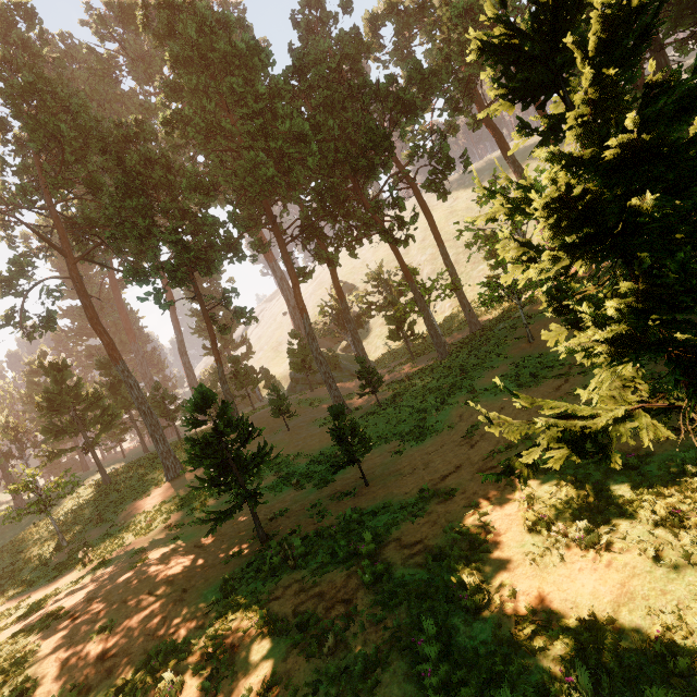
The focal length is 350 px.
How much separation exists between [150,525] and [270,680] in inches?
625

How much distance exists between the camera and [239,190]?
22.8 m

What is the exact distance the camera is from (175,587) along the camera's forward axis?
467 inches

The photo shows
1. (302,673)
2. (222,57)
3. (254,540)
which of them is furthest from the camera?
(222,57)

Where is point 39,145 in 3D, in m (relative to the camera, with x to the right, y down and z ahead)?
(-19.74, -12.99, 22.28)

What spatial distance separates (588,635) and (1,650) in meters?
17.6

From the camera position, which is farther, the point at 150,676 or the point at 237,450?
the point at 237,450

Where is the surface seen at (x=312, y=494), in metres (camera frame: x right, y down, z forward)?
(-1.65, 6.63, 15.77)

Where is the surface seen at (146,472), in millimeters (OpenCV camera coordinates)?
(-16104, 9854, 27781)

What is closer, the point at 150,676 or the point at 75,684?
the point at 150,676

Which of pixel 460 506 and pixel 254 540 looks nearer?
pixel 460 506

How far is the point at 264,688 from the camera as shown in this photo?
6895 mm

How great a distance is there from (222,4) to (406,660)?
58.7 metres

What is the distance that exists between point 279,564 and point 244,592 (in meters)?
1.20

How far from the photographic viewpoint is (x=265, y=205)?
79.3 ft

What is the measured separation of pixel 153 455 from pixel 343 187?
2748cm

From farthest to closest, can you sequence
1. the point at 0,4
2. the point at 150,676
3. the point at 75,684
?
1. the point at 0,4
2. the point at 75,684
3. the point at 150,676

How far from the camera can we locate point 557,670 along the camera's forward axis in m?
5.15

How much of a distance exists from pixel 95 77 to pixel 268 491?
49.1 m

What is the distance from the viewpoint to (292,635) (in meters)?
7.98

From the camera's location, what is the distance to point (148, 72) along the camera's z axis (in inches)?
1296

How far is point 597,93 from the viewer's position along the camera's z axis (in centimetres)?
342

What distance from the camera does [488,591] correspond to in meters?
6.78
